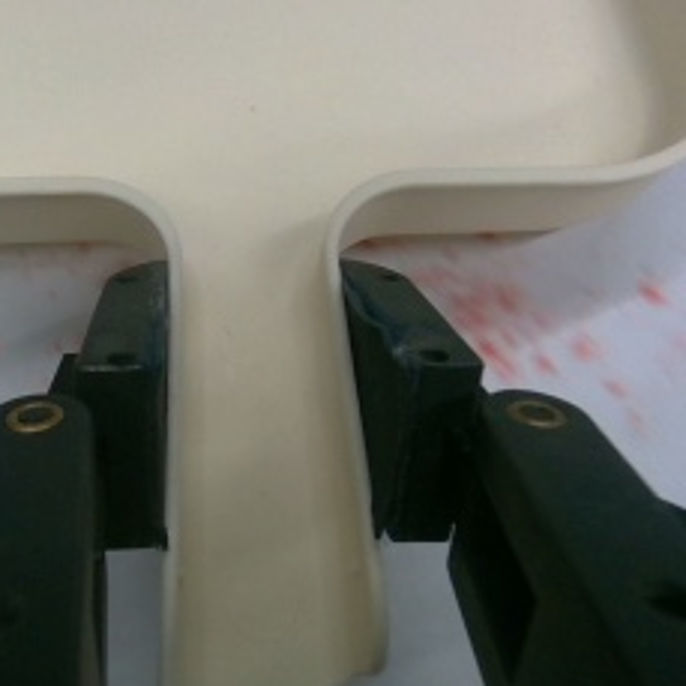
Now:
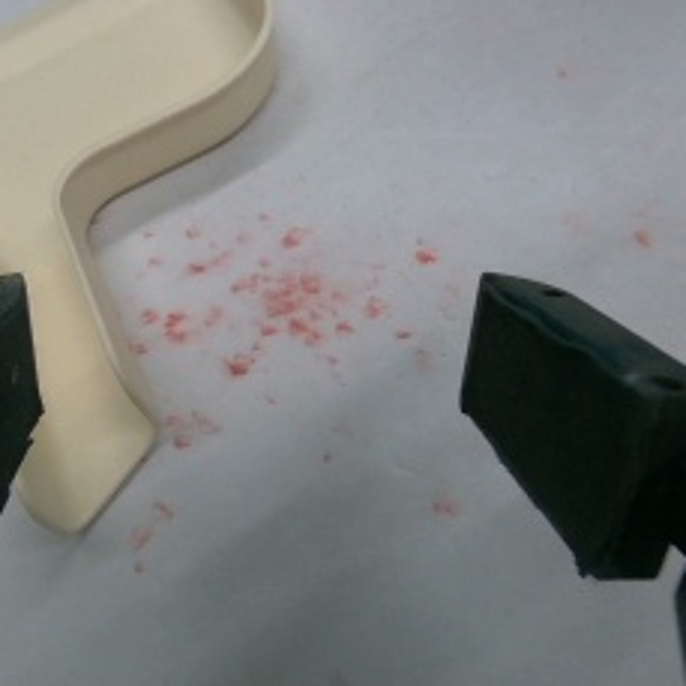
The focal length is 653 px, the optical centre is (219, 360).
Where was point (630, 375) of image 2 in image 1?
on the gripper
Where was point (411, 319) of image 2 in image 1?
[623, 367]
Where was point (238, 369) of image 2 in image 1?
hidden
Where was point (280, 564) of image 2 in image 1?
[439, 640]
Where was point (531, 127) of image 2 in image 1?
out of view
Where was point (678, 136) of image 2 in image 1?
out of view
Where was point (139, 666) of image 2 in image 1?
out of view
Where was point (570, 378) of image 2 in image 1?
on the gripper
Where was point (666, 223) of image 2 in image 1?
out of view
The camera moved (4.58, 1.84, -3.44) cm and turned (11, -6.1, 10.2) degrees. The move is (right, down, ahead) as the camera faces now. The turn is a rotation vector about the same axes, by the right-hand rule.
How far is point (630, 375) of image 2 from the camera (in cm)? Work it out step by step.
Same point in image 1: it moves with the camera, so can't triangulate
Depth: about 7.4 cm
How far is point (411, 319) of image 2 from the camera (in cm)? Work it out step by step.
Same point in image 1: (623, 367)
Lens distortion: small
With the camera's turn undone = (623, 367) rotated by (-11, 6.1, -10.2) degrees = (737, 414)
Disparity in x = 737 - 411 = 326 px
Pixels from centre = 737 - 219 = 518 px
Depth = (focal length * move right - pixels from centre * move ahead) / disparity = (653 * 4.58 - 518 * (-3.44)) / 326 = (2990.74 - (-1781.92)) / 326 = 4772.66 / 326 = 14.6 cm
